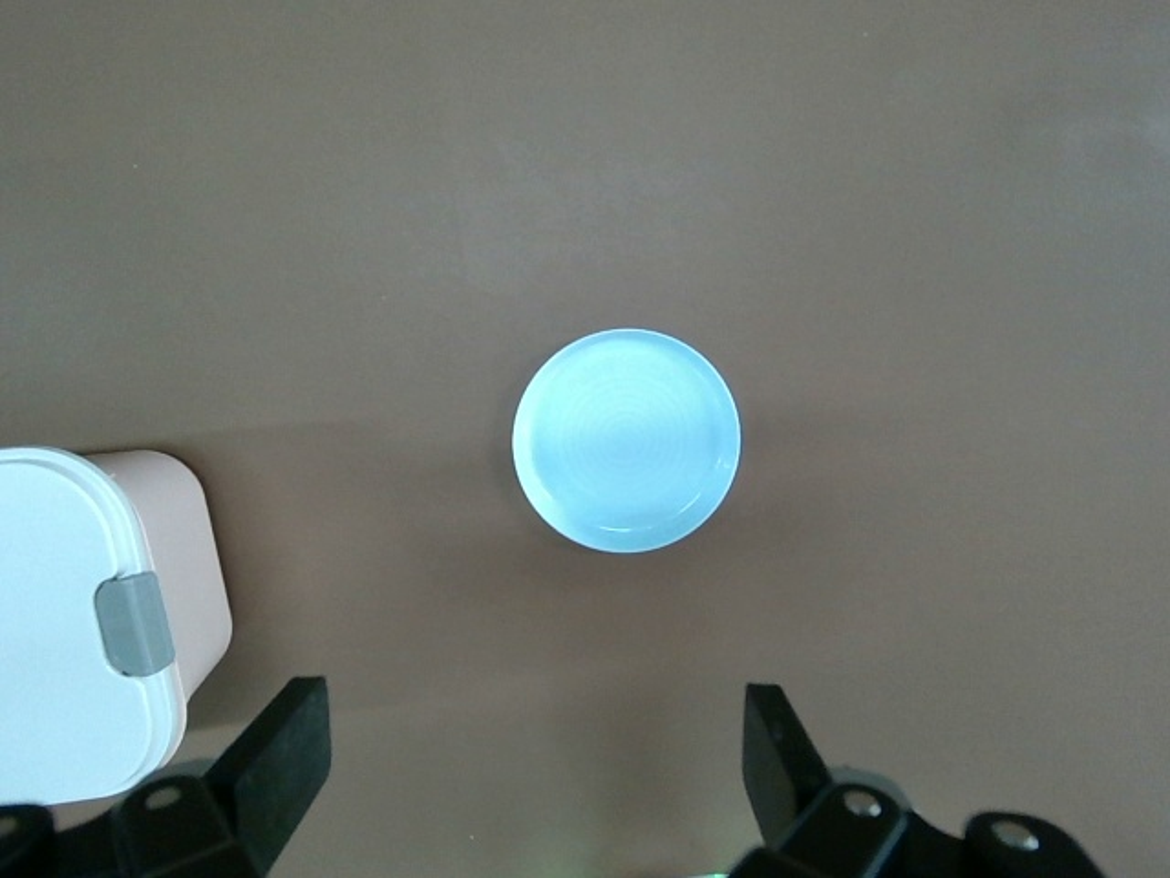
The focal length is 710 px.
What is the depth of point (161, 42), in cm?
52.8
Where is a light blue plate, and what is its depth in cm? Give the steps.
Pixel: (626, 438)
Opposite edges: (512, 441), (741, 441)
Size in pixels = 741 − 512 = 229 px
True size ≈ 18.6 cm
Distance from the camera = focal length × true size / size in pixels = 710 × 18.6 / 229 = 57.7 cm
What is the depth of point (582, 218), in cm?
55.8
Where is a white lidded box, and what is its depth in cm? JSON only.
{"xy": [75, 624], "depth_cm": 44.0}
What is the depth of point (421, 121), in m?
0.54
